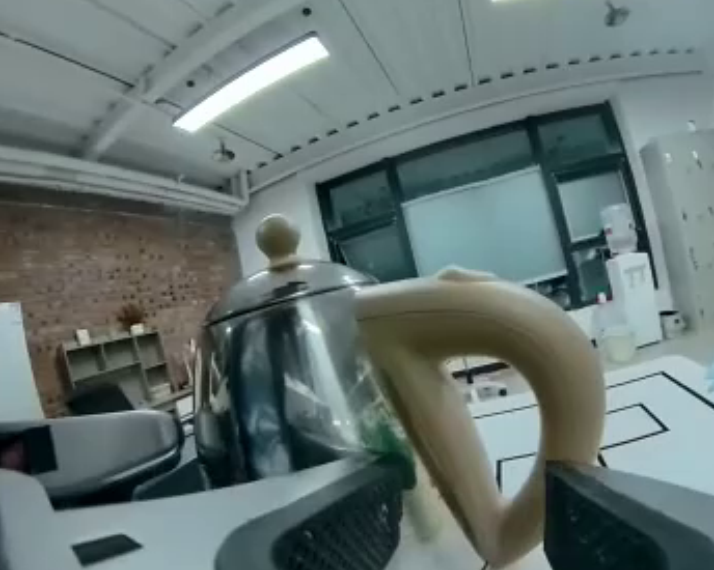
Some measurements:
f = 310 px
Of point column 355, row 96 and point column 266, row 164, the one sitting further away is point column 266, row 164.
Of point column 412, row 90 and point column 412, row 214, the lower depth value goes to point column 412, row 90.
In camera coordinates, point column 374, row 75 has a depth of 2.5 m.
